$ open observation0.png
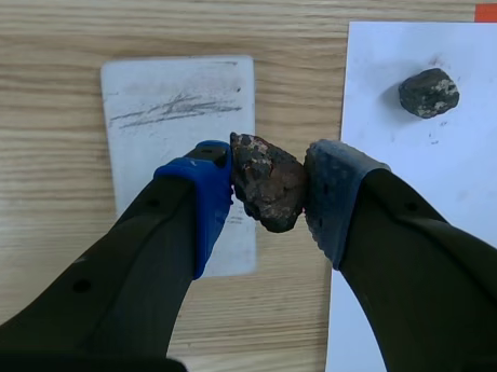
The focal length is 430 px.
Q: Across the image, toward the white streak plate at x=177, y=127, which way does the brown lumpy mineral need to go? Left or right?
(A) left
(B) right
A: A
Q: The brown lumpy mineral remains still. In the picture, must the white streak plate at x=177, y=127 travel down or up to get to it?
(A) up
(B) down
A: B
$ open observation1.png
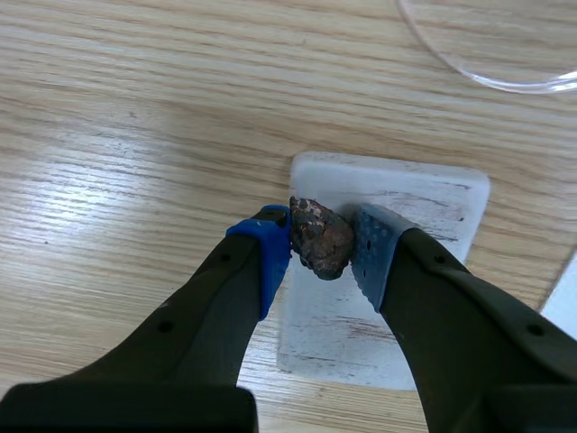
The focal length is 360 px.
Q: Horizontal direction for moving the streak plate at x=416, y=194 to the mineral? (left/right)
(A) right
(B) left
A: B
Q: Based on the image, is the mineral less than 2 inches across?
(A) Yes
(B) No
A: A
